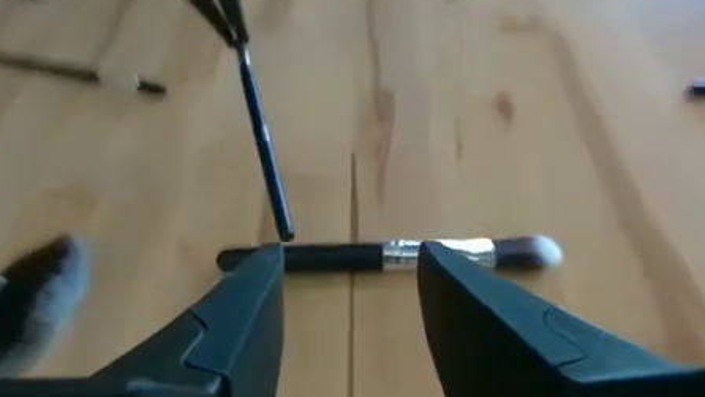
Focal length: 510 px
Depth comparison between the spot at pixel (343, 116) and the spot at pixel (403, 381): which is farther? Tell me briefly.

The farther one is the spot at pixel (343, 116).

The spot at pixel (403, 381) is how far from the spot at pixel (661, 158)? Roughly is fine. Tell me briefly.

Around 0.17 m.

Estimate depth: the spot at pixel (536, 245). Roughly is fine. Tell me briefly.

0.22 m or so.

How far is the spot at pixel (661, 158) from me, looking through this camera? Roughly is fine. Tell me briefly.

The depth is 0.26 m.

